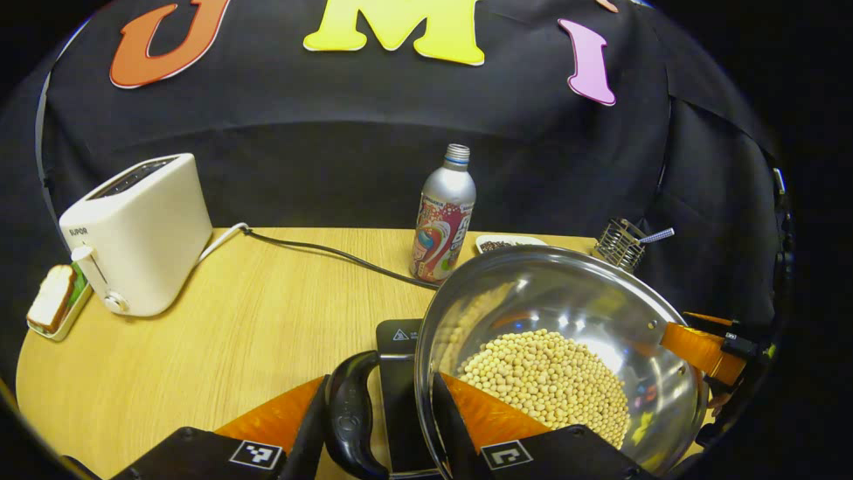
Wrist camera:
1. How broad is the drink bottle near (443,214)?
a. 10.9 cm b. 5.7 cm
b
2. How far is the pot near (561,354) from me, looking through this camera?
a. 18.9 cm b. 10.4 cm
a
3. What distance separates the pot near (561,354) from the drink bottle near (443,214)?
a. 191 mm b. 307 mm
a
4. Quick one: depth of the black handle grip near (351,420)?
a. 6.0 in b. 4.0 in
b
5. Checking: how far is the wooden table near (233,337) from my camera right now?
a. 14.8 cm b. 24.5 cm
b
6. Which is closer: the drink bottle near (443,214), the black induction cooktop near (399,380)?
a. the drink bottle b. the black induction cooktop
b
